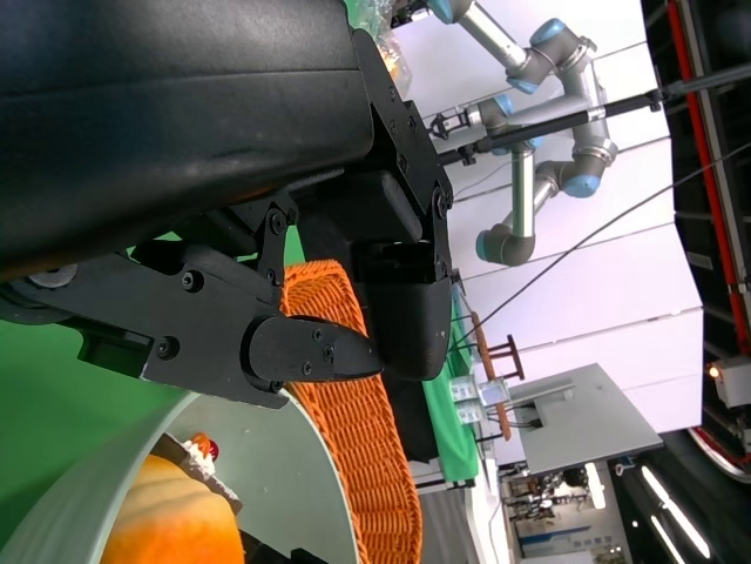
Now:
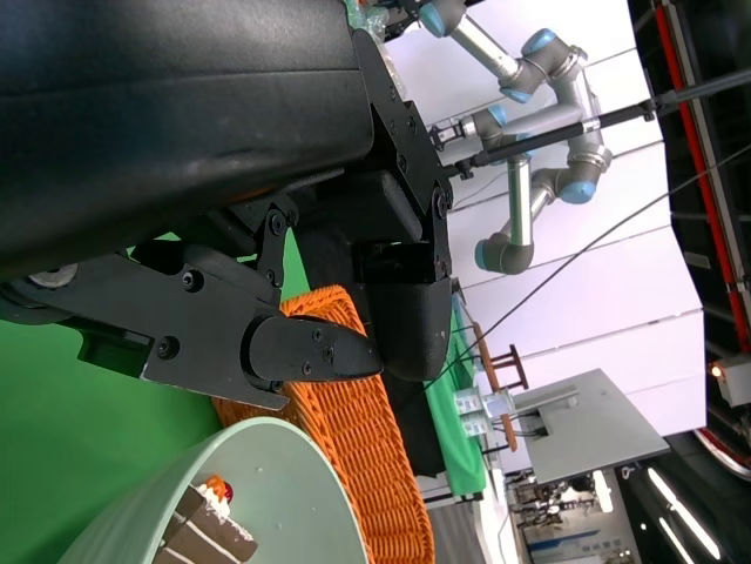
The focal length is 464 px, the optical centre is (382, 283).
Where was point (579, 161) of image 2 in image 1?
[584, 154]
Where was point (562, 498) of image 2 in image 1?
[555, 493]
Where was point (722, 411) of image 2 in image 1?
[717, 412]
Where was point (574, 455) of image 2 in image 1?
[567, 447]
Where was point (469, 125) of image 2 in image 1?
[475, 113]
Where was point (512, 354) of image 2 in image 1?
[509, 344]
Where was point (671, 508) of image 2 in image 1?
[663, 506]
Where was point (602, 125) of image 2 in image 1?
[608, 114]
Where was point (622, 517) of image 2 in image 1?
[614, 514]
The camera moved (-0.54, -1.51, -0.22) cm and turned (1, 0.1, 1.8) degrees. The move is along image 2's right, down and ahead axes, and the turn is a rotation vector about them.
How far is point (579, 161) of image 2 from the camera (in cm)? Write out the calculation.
Same point in image 1: (584, 154)
Lens distortion: small
Without the rotation = (584, 154) rotated by (-1, -0.1, -1.8) degrees = (578, 157)
Parallax in y = 157 - 161 = -4 px, too small to triangulate
Depth by eye: about 161.4 cm
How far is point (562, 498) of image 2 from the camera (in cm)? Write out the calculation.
Same point in image 1: (555, 493)
Lens distortion: small
Without the rotation = (555, 493) rotated by (-1, -0.1, -1.8) degrees = (562, 497)
Parallax in y = 497 - 498 = -1 px, too small to triangulate
Depth by eye: about 440.1 cm
